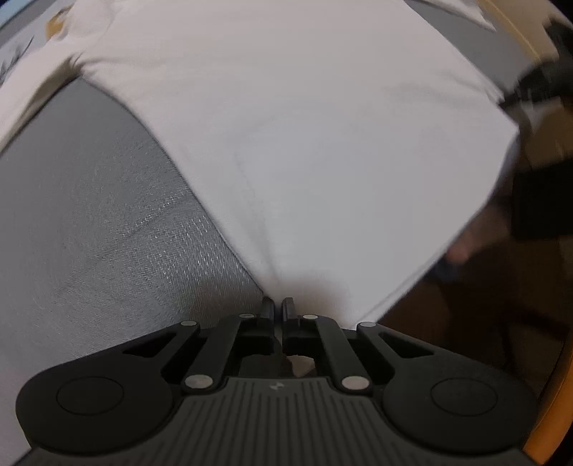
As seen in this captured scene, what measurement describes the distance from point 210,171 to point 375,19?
0.749 ft

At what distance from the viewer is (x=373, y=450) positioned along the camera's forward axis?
3.7 centimetres

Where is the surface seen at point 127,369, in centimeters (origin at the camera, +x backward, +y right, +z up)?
(-5.8, -4.2, -3.6)

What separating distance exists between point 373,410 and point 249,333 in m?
0.058

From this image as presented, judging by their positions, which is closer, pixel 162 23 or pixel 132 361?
pixel 132 361

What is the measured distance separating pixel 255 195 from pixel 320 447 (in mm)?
132

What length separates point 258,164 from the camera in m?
0.154

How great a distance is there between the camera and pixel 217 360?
7.0 cm

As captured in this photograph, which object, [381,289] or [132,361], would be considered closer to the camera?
[132,361]

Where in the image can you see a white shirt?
(286, 125)

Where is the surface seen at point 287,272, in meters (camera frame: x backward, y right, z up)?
(-0.151, 0.005, -0.019)

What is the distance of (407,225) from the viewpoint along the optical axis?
0.165 meters

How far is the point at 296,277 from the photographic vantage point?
0.497 ft

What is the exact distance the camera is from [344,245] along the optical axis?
0.157m

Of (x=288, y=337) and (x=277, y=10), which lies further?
(x=277, y=10)

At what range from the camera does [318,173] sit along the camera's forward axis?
0.158m

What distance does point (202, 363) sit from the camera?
0.067 meters

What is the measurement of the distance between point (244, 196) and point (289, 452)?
13.2 centimetres
